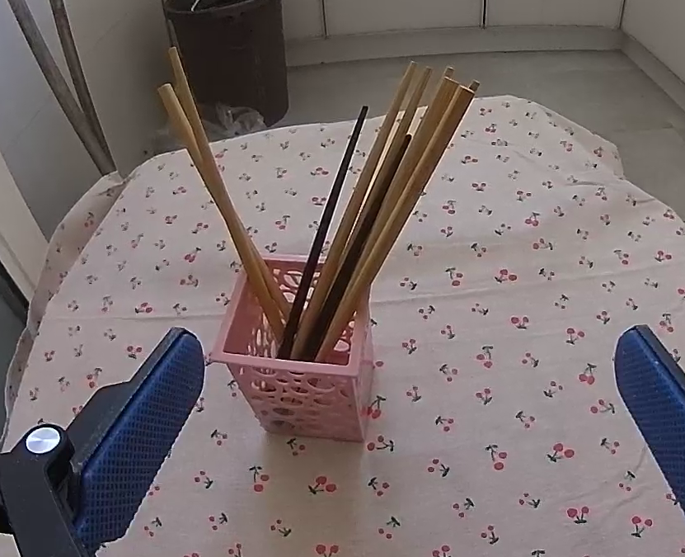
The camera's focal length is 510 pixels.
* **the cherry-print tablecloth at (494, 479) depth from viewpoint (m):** 0.294
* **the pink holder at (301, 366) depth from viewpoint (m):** 0.252
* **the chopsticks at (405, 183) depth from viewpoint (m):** 0.242
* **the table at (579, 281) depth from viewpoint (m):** 0.384
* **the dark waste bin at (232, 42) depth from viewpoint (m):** 0.886
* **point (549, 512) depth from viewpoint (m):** 0.273
